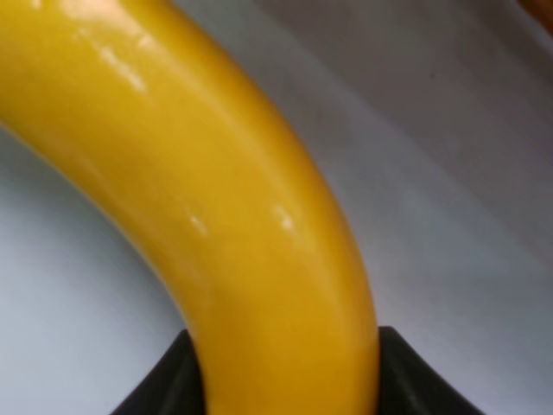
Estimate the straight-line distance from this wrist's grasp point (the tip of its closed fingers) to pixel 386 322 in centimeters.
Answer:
4.4

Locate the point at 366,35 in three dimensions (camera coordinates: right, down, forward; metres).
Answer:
(0.023, -0.045, 0.139)

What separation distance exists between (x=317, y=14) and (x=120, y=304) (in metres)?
0.092

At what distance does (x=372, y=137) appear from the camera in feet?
0.471

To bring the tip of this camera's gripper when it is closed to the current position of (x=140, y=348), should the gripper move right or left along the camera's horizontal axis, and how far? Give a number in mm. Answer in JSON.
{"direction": "left", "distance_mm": 40}

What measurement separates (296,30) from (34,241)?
0.087 meters

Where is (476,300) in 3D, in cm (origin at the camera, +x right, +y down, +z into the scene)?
(5.8, 2.7, 15.4)

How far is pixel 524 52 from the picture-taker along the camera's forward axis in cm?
14.3

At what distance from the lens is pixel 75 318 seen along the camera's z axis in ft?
0.462

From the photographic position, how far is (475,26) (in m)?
0.141

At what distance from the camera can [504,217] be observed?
0.494ft

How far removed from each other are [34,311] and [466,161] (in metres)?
0.123

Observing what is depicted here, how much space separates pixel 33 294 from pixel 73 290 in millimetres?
10

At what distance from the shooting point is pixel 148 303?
0.143m

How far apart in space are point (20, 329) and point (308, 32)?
0.356 ft

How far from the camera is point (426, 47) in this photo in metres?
0.141

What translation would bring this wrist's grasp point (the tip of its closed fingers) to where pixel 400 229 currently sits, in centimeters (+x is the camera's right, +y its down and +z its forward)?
(3.2, -2.4, 2.8)

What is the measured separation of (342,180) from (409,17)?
46 mm

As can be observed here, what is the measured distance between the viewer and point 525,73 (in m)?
0.144

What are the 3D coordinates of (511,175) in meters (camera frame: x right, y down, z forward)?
(0.065, -0.009, 0.149)

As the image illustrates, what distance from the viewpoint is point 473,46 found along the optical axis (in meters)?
0.142
